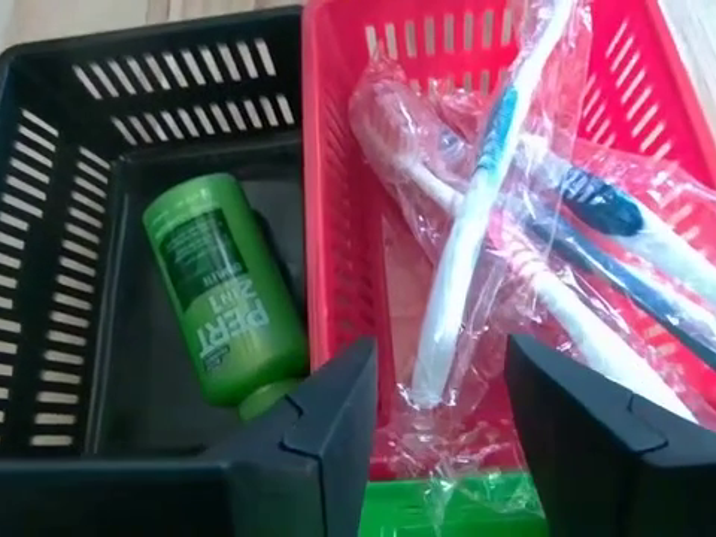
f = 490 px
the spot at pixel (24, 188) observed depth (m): 0.17
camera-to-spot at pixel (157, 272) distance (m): 0.20
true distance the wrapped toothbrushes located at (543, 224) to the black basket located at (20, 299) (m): 0.17
